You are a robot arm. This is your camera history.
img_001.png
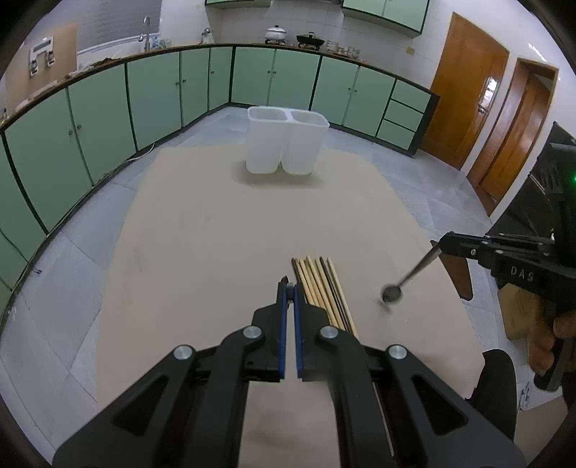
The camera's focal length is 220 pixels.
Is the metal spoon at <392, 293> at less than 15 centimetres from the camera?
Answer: no
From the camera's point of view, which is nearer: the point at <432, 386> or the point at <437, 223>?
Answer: the point at <432, 386>
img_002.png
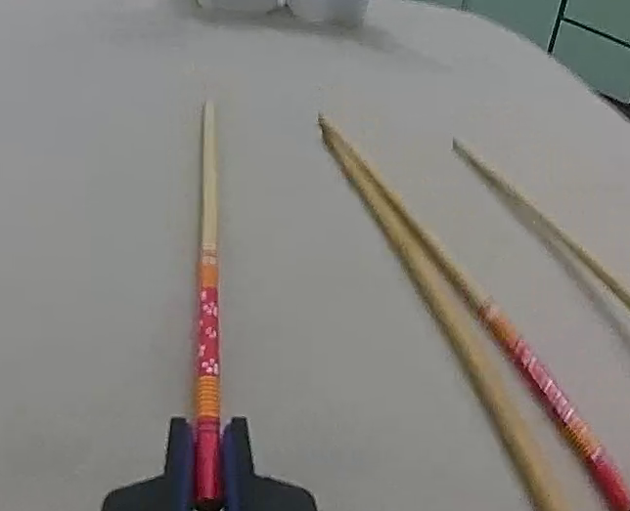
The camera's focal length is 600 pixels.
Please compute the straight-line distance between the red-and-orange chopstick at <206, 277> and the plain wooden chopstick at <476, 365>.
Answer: approx. 9.0 centimetres
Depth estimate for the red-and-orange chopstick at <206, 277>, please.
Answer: approx. 18.4 centimetres
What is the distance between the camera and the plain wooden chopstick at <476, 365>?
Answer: approx. 18.5 centimetres
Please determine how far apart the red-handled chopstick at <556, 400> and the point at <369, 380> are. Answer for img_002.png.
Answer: approx. 6.4 centimetres
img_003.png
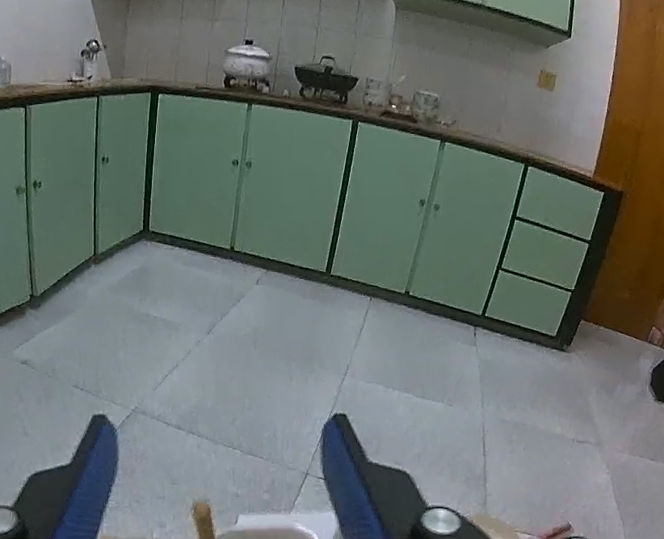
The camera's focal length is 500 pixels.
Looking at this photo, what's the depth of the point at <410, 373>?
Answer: approx. 171.2 centimetres
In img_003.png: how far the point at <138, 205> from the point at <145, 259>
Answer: approx. 28.7 centimetres
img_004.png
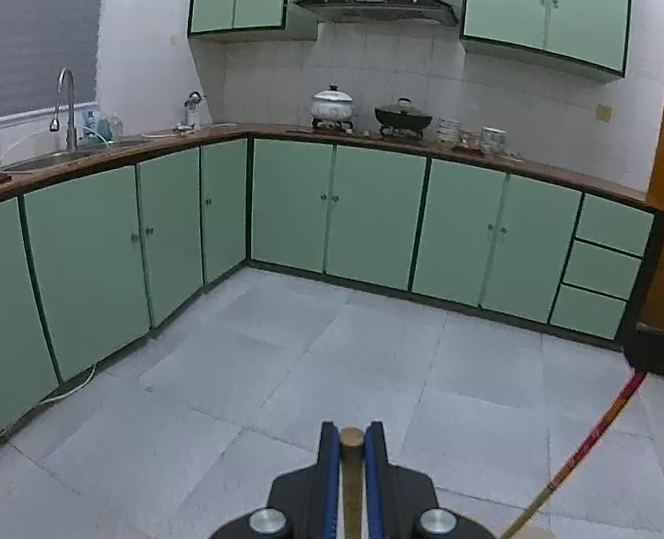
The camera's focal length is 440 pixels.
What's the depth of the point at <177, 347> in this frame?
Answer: approx. 172.4 centimetres
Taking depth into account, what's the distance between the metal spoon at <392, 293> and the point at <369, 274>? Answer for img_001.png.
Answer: approx. 5.3 centimetres
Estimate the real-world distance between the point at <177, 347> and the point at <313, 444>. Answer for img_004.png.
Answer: approx. 76.1 centimetres
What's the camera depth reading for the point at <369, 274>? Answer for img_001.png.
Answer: approx. 31.8 centimetres
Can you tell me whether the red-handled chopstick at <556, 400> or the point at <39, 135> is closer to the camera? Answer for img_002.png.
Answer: the red-handled chopstick at <556, 400>
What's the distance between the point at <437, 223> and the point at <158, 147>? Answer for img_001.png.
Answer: approx. 215.9 centimetres
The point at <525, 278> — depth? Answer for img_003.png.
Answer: approx. 208.0 centimetres
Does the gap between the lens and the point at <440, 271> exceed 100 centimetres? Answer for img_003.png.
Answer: yes
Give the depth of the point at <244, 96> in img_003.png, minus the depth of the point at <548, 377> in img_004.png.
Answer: 35.8 centimetres
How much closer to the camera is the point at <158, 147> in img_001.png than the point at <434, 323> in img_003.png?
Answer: 73.9 centimetres
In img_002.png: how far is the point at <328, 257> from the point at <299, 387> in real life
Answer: approx. 6.4 centimetres
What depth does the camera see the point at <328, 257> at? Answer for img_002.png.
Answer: approx. 22.1 centimetres
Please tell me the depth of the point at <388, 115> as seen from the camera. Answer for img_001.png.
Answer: approx. 179.1 centimetres
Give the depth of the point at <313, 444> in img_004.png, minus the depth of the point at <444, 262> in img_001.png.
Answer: 52.0 centimetres
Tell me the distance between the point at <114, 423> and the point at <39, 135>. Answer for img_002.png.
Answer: approx. 16.9 centimetres
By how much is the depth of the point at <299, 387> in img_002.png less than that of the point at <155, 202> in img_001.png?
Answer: 17.4 centimetres
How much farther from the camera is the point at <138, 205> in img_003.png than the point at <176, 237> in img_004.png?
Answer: 38.9 centimetres
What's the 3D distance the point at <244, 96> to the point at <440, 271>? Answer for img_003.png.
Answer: approx. 113.4 centimetres
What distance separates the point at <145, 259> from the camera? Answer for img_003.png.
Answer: approx. 213.8 centimetres
